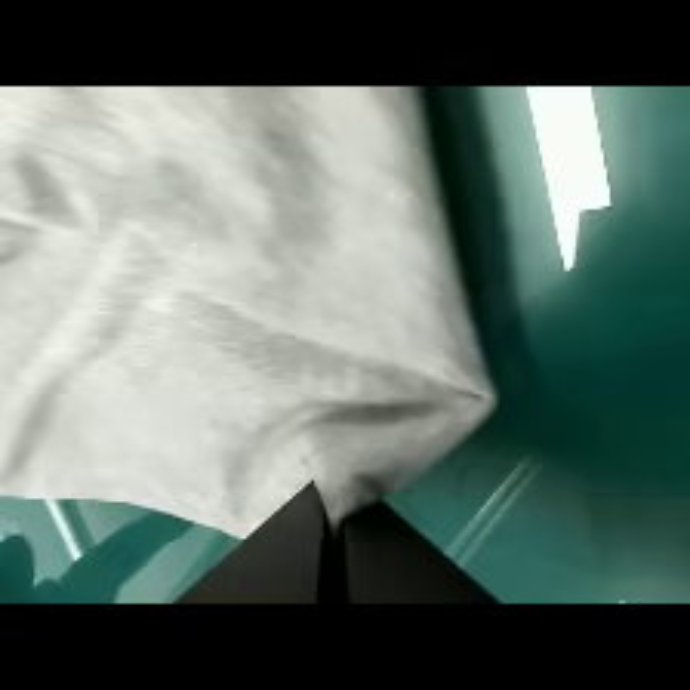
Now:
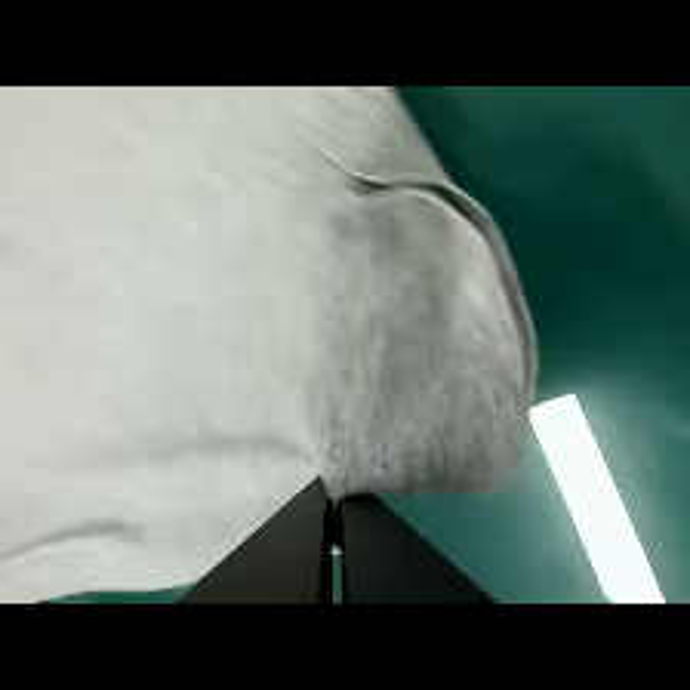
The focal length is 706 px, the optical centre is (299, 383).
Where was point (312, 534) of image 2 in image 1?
on the gripper
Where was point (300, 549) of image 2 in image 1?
on the gripper
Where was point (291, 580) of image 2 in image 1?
on the gripper
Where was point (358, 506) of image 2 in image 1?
on the gripper
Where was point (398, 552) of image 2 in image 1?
on the gripper
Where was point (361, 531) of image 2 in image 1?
on the gripper
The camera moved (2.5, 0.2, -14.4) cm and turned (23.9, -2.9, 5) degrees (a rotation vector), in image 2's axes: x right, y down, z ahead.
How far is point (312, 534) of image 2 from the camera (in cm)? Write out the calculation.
Match in image 1: it moves with the camera, so can't triangulate
Estimated depth ≈ 13.0 cm
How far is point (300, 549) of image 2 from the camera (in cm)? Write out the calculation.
Match in image 1: it moves with the camera, so can't triangulate
Estimated depth ≈ 12.4 cm
